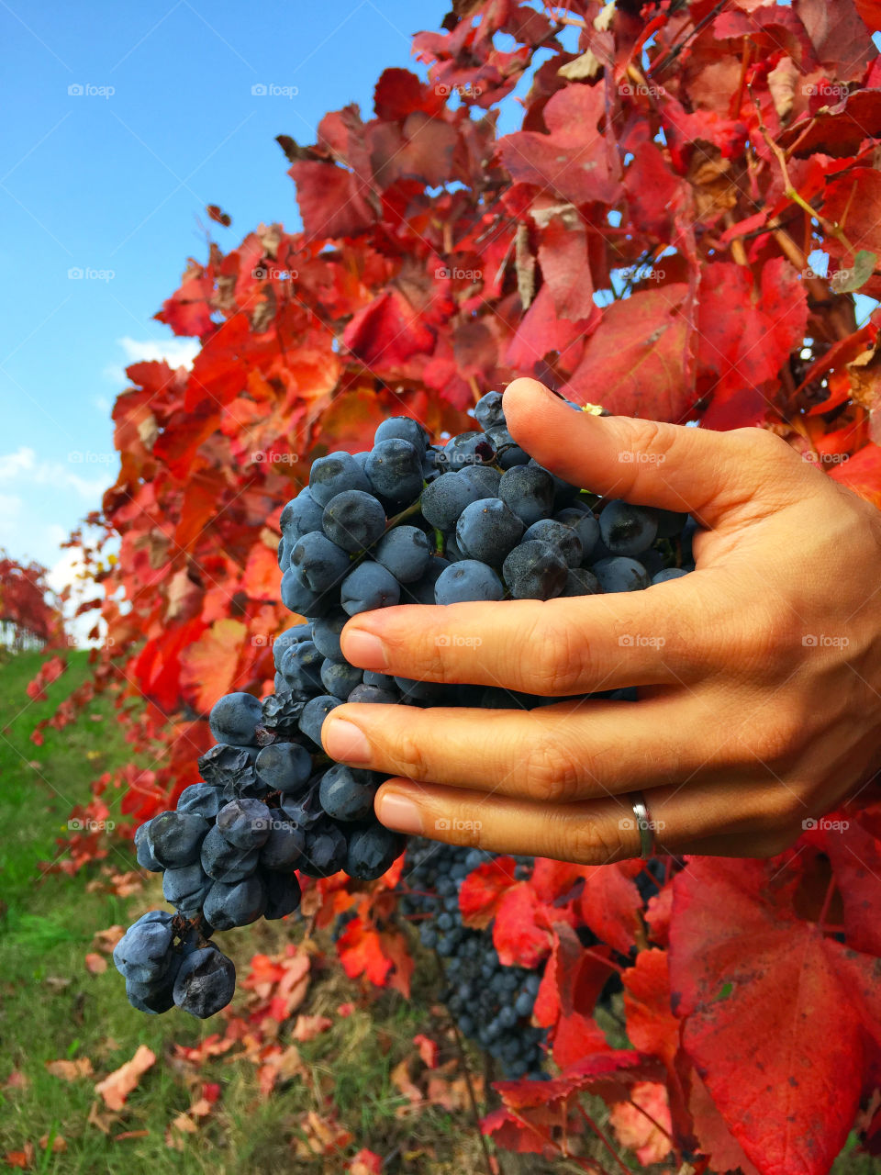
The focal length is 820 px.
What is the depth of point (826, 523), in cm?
18.2
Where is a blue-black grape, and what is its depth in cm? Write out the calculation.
Location: (205, 982)
Opposite edges: (192, 1014), (217, 949)
Span in pixels = sqrt((217 - 192)^2 + (1014 - 949)^2) = 70 px
True span ≈ 1.5 cm
Depth = focal length * true span / span in pixels = 820 * 1.5 / 70 = 17.6 cm
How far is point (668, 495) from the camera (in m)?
0.18
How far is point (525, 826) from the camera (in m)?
0.18
